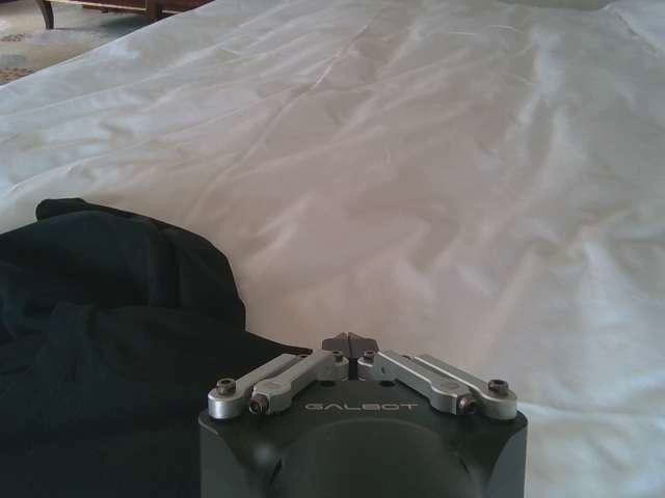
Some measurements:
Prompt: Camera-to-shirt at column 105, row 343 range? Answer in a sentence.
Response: The scene depth at the shirt at column 105, row 343 is 0.265 meters.

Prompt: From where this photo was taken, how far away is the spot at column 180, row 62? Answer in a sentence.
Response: The spot at column 180, row 62 lies at roughly 0.770 meters from the camera.

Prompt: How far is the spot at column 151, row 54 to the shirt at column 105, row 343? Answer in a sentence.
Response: Between the spot at column 151, row 54 and the shirt at column 105, row 343, the distance is 0.719 meters.

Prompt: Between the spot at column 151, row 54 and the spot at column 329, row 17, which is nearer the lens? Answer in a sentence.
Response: In this photo, of the spot at column 329, row 17 and the spot at column 151, row 54, the one closer to the camera is the spot at column 151, row 54.

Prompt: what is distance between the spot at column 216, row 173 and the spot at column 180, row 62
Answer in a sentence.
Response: distance from the spot at column 216, row 173 to the spot at column 180, row 62 is roughly 0.429 meters

